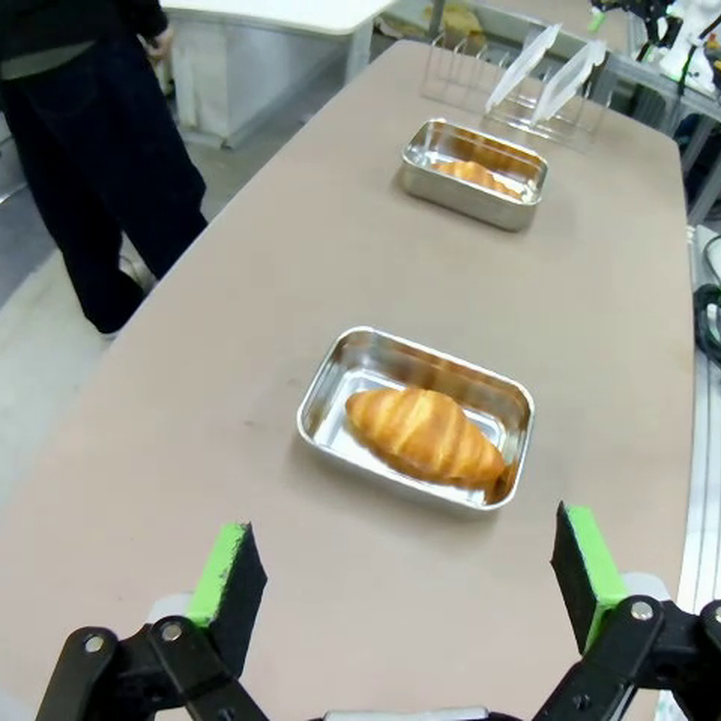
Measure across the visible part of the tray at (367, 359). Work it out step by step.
Real size ≈ 12.2 cm
Edges: (393, 485), (444, 355)
Size in pixels = √((444 − 393)² + (485 − 355)²) = 140 px
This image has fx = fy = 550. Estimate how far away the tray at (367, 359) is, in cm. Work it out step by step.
Distance from the camera = focal length × real size ÷ size in pixels = 550 × 12.2 ÷ 140 = 47.9 cm
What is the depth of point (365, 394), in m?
0.48
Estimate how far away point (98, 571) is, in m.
0.38
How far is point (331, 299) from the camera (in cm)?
56.8
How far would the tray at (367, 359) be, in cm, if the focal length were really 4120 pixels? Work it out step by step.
Distance from the camera = focal length × real size ÷ size in pixels = 4120 × 12.2 ÷ 140 = 359.0 cm
